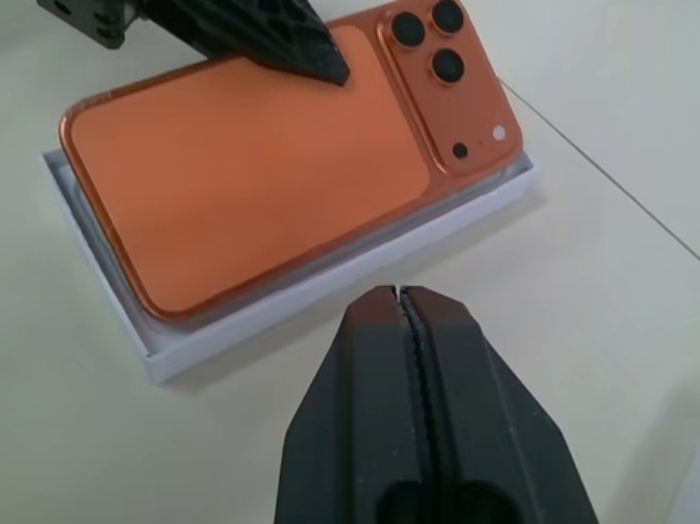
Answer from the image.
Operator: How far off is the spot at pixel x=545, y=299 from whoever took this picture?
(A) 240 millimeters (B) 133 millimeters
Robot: (A)
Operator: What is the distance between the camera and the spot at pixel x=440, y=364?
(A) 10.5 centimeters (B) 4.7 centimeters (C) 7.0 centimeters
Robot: (C)
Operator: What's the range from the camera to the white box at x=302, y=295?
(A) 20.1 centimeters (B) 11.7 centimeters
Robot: (A)
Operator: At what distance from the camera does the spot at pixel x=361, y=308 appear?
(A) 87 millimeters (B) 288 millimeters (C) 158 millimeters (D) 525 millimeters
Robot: (A)
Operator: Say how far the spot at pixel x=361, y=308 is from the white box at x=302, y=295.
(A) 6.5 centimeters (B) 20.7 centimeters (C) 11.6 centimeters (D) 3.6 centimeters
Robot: (C)
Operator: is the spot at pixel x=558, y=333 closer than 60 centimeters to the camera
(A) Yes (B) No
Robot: (A)
